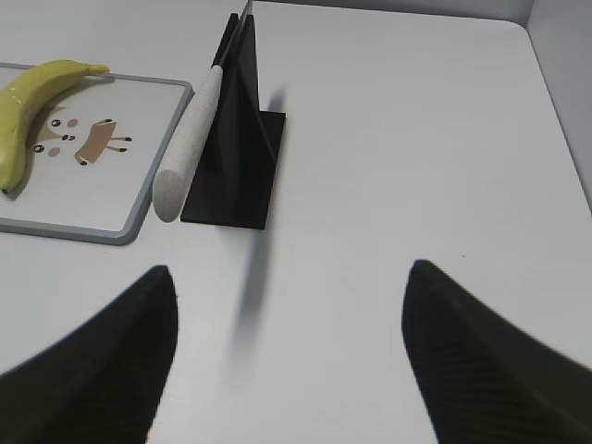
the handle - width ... 1.9cm
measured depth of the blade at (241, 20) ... 39.2cm
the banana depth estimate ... 47.0cm
